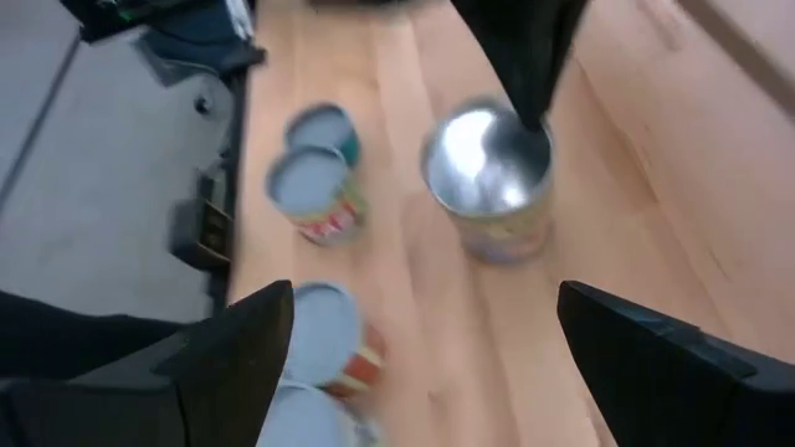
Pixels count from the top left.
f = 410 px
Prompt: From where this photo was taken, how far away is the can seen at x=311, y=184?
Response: That's 30.3 cm.

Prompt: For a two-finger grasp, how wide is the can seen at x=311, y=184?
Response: 5.6 cm wide.

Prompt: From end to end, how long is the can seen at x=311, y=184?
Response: Approximately 8.0 cm.

